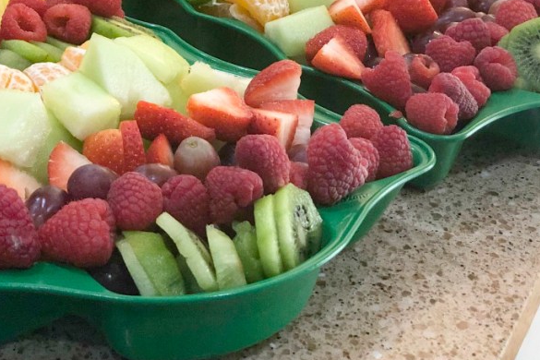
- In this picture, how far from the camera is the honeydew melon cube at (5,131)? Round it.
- Approximately 66 cm
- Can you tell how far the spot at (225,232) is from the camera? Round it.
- Approximately 64 cm
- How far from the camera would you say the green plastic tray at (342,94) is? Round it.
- Approximately 74 cm
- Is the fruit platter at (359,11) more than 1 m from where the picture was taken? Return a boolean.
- False
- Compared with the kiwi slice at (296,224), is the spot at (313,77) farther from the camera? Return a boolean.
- True
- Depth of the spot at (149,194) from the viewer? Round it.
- Approximately 63 cm
